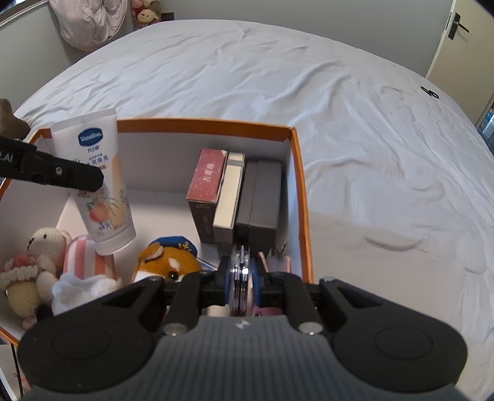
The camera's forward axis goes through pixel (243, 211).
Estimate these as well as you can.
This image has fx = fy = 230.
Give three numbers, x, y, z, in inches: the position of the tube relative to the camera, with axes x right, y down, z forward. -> -4.5, -1.9, 5.0
